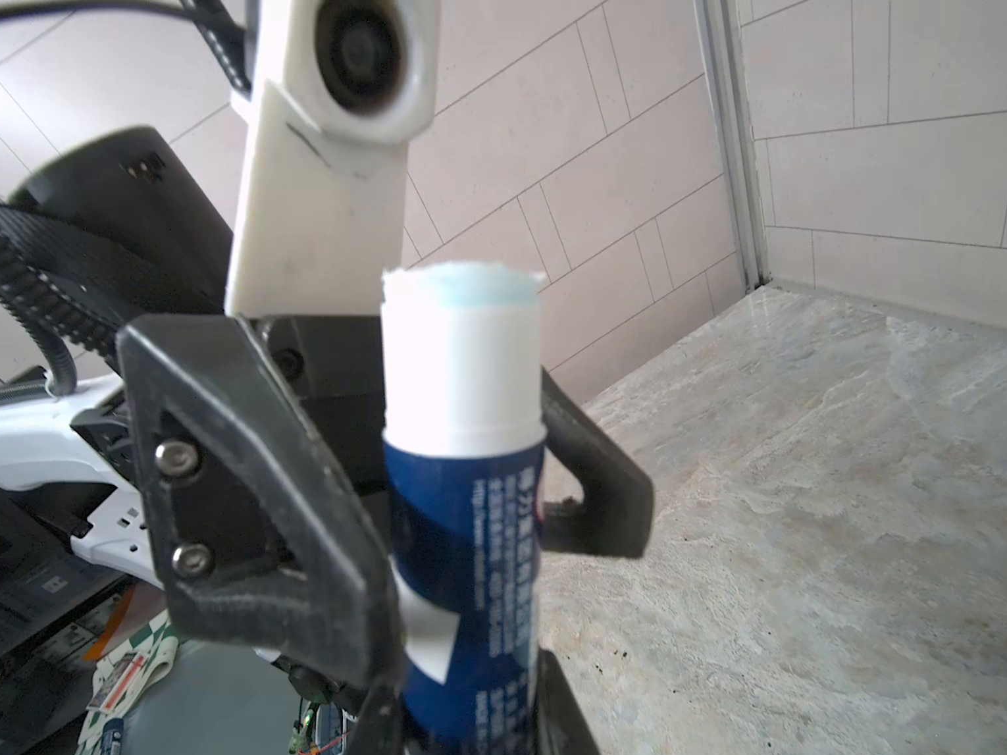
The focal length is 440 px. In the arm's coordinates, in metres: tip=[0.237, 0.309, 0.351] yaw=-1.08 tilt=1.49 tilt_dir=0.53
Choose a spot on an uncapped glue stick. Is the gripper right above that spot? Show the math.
Uncapped glue stick: at (463, 520)
Spot straight below the gripper: (469, 680)
Offset right in the image ≈ 0.022 m
Offset up in the image ≈ -0.008 m (measured in the arm's xy plane; from this camera angle, the point appears above the landing spot)
Image right, in the arm's axes = (cos(yaw), sin(yaw)) = (cos(-1.08), sin(-1.08)) = (0.471, -0.882)
Image up, in the arm's axes = (-sin(yaw), cos(yaw)) = (0.882, 0.471)
Move = offset right · image right + offset up · image up = 0.022 · (0.471, -0.882) + (-0.008) · (0.882, 0.471) = (0.003, -0.023) m
Target = tip + move = (0.237, 0.309) + (0.003, -0.023) = (0.240, 0.286) m
Distance to move = √(0.003² + (-0.023)²) = 0.023 m
Lined up (within 0.02 m)? 0.023 ≥ 0.02, so no
